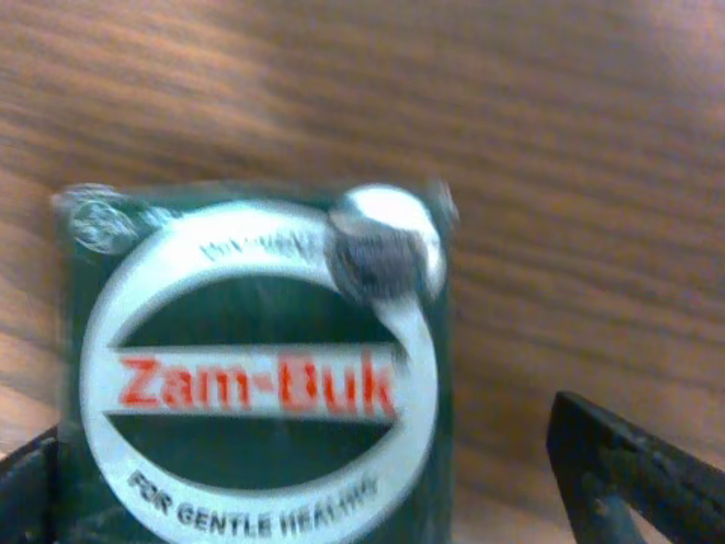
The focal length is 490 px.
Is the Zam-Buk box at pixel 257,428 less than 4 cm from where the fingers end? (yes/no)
Yes
